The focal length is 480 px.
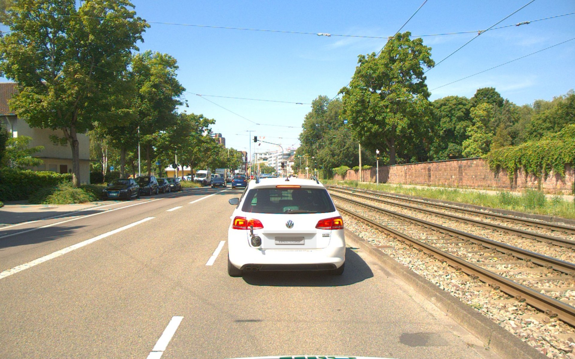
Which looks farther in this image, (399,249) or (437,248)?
(399,249)

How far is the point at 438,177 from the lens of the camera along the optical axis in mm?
40612

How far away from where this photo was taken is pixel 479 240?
35.0ft

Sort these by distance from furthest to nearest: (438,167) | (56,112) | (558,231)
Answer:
(438,167)
(56,112)
(558,231)

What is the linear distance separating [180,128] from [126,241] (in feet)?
156

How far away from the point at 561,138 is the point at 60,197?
2796 centimetres

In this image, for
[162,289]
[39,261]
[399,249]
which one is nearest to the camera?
[162,289]

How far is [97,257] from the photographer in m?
8.93

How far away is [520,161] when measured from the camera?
2704 centimetres

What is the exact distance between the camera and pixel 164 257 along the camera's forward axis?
8.88 meters

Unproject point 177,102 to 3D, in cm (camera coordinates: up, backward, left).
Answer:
(681, -4685, 1109)

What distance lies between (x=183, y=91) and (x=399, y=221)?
1351 inches

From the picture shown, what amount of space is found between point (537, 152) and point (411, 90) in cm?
3185

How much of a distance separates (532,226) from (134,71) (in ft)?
125

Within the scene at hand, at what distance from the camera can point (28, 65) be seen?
3008 centimetres

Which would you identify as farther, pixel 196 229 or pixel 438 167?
pixel 438 167

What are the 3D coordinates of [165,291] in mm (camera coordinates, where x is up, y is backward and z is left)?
(-1411, -6226, 1634)

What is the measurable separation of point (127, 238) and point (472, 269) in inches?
308

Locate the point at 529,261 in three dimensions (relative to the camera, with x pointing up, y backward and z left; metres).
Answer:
(-1.41, -8.39, -4.13)

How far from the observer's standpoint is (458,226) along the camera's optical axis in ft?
44.8

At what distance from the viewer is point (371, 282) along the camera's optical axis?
679cm

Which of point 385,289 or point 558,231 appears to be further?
point 558,231

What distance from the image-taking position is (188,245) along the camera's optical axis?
10344 millimetres
